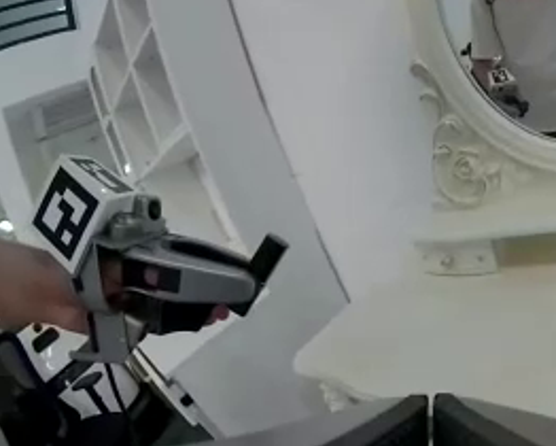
- Depth estimate for pixel (x=264, y=107), please. Use millimetres.
- 1033 mm
- What's the camera's distance to pixel (x=465, y=393), in millimetres?
- 303 mm
- How far away from the viewer does pixel (x=139, y=170) sit, in millimetres?
- 1518 mm
- Ranking pixel (x=421, y=179) and pixel (x=550, y=56) by distance from the camera, which comes out farther?
- pixel (x=421, y=179)
- What's the z-distance of pixel (x=283, y=396) from the camera, in millimetres?
- 950 mm
